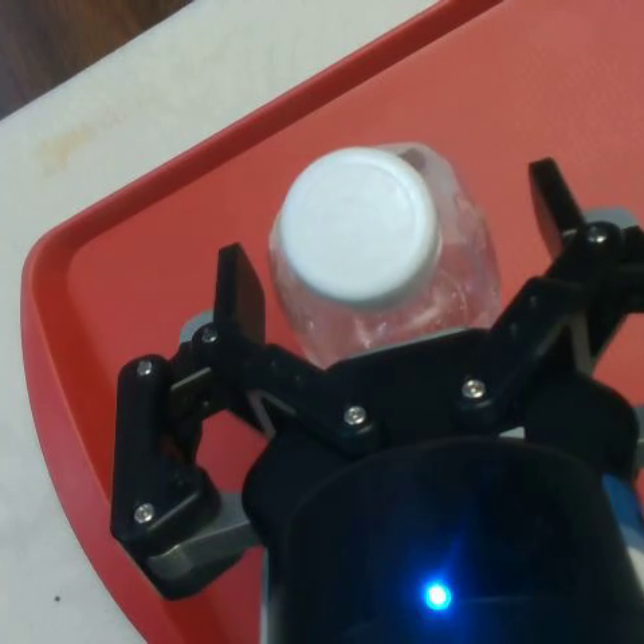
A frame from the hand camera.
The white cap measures 0.033 meters across.
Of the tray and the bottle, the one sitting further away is the tray.
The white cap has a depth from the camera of 0.165 meters.
